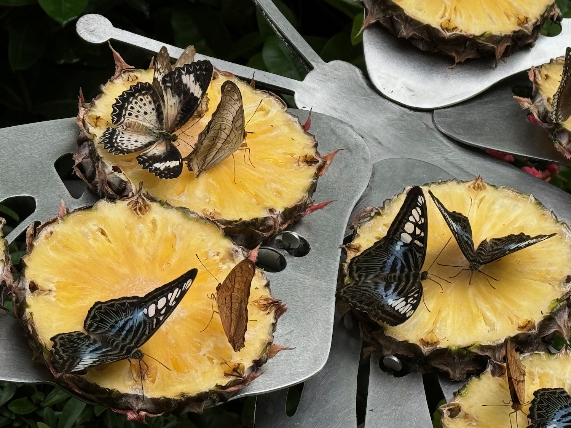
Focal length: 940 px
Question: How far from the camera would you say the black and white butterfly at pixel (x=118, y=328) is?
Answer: It's roughly 419 mm from the lens.

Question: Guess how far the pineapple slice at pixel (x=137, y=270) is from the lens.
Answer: Looks like 457 mm.

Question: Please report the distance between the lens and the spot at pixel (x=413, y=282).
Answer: The spot at pixel (x=413, y=282) sits about 466 mm away.

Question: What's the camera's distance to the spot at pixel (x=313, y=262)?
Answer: Approximately 502 mm.

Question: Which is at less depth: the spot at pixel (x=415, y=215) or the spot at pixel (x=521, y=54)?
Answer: Looks like the spot at pixel (x=415, y=215).

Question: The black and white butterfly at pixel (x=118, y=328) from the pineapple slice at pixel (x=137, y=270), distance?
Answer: That's roughly 44 mm.

